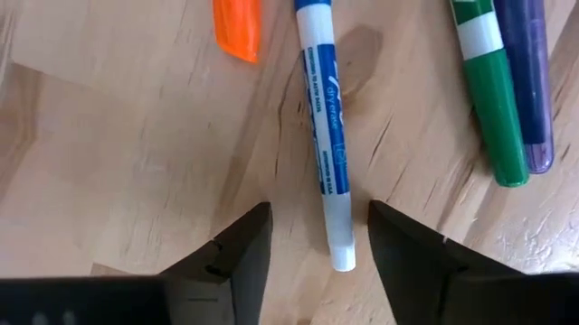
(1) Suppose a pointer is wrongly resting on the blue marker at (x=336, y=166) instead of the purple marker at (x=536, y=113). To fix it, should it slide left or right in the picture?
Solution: Right
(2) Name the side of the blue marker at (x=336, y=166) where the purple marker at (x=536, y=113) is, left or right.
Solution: Right
